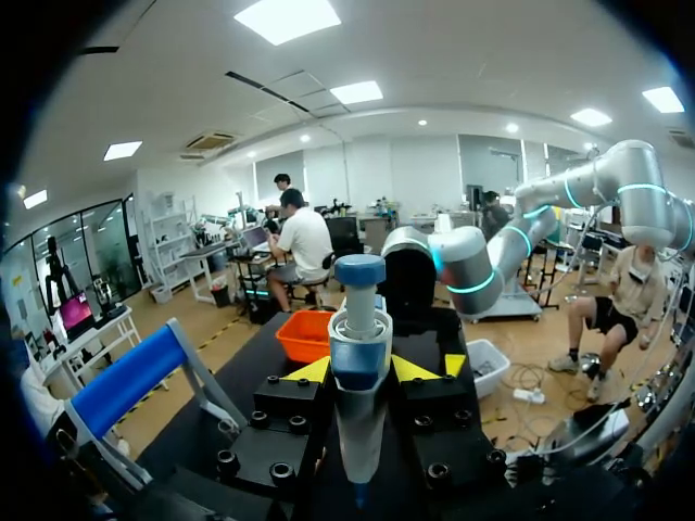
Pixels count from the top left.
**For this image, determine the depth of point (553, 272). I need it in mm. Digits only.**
1762

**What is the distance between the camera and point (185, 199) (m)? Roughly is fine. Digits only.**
3.82

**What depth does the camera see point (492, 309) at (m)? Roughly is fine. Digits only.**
1.91

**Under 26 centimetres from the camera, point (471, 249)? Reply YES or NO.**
NO

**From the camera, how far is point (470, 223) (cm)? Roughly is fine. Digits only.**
424

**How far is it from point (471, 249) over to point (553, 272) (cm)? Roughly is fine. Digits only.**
231

